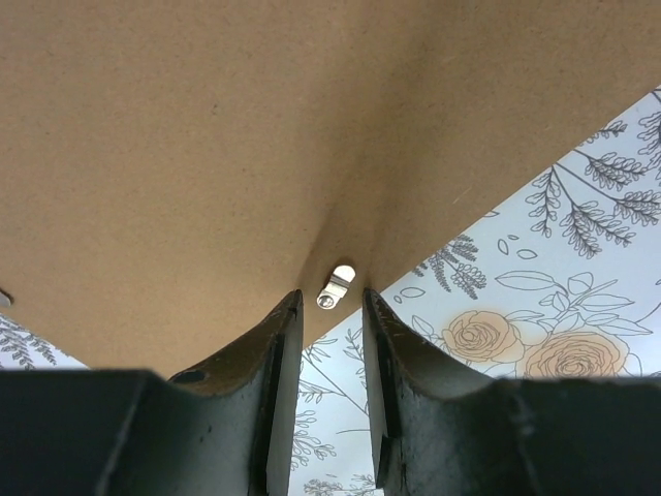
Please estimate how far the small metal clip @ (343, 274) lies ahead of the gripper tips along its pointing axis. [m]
~0.008 m.
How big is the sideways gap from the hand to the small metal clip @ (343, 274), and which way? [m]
Right 0.004 m.
